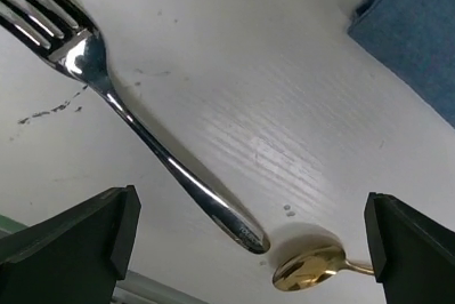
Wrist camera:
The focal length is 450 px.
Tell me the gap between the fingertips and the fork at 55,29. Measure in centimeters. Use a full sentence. The gap from the gripper tips to the fork at 55,29 is around 10.0 centimeters.
